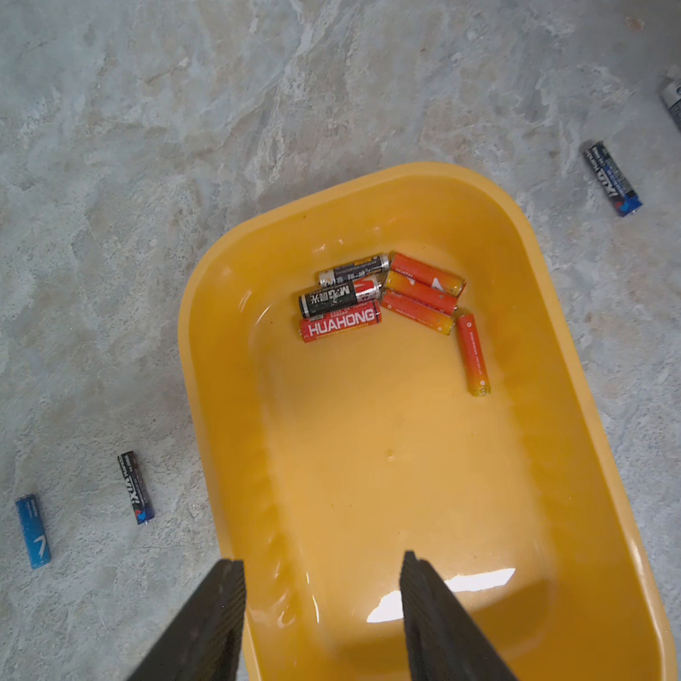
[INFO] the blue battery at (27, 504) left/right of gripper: Left.
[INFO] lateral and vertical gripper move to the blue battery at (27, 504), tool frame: Left: 7.5 in and down: 4.0 in.
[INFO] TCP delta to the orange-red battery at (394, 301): Right: 1.5 in, up: 0.5 in and forward: 5.7 in.
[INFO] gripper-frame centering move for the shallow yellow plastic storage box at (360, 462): Right: 0.7 in and down: 2.5 in.
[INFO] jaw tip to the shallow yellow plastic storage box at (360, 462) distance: 5.0 in.
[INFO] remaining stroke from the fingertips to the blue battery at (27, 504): 4.4 in.
